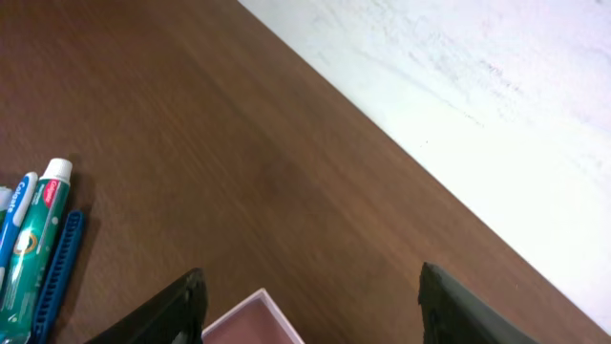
what depth is the toothpaste tube at (33, 248) at
Give it in centimeters. Round it. Leave out the unit. -> 23
what depth is point (26, 203) at
Give it in centimeters. Round it. Leave out the unit. -> 24
what depth is point (221, 90) at
Give it in centimeters. Round it. Leave out the unit. -> 40
what depth is point (278, 227) at
Give it in centimeters. Round it. Leave out the unit. -> 31
what depth is point (32, 117) at
Give it in centimeters. Round it. Leave out the unit. -> 31
what depth is point (75, 262) at
Give it in centimeters. Round it. Leave out the unit. -> 24
How far does the camera sit from point (166, 189) (centimeters)? Round it. Leave out the unit. -> 30
